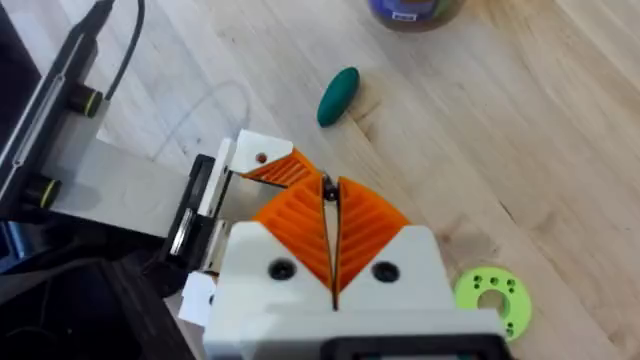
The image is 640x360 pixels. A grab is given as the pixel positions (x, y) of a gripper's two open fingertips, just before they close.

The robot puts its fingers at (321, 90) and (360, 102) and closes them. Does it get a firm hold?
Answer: Yes

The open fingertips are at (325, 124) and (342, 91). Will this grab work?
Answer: No

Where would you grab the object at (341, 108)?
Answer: [[321, 90], [356, 108]]

